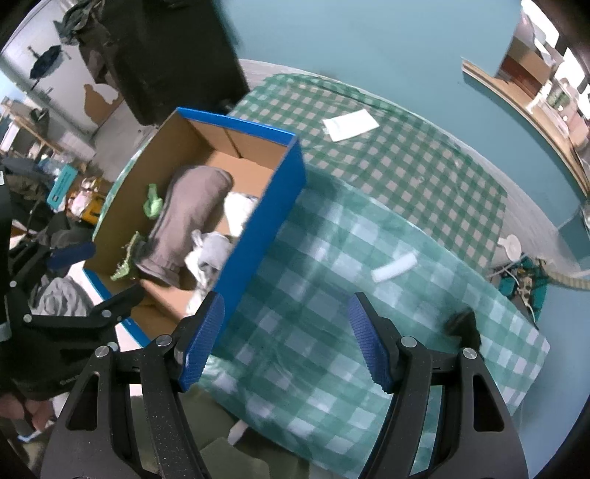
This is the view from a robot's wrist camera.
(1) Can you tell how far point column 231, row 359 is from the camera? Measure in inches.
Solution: Approx. 11.4 in
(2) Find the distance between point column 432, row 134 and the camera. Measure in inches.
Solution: Approx. 25.9 in
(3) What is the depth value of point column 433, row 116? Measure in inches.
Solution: Approx. 24.2 in
